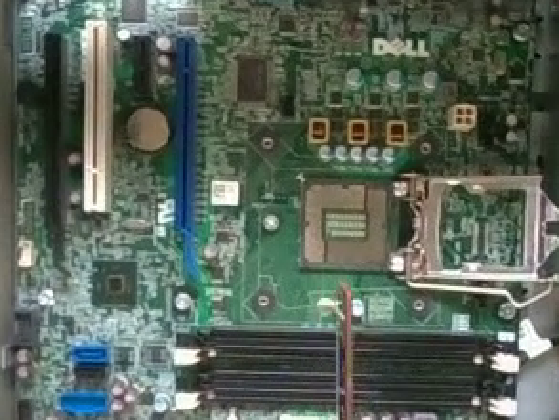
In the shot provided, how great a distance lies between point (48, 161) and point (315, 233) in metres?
0.13

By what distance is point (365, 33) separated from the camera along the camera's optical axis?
0.36 metres

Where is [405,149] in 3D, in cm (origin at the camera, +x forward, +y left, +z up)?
(36.1, -6.0, 2.8)

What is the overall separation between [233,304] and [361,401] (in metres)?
0.08

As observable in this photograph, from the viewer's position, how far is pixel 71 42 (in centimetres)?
36.4

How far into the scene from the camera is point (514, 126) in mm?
360

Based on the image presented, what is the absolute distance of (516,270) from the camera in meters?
0.34

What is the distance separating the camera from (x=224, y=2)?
0.36 m

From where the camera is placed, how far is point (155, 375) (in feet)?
1.19

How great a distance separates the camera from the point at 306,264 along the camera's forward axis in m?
0.36

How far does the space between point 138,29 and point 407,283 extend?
174 mm

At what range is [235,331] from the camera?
0.35 m

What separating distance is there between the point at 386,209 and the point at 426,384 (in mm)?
86

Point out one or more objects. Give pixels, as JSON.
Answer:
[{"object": "ram", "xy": [346, 386]}]

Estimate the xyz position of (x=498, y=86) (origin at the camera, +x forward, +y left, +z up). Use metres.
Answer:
(0.361, -0.103, 0.057)
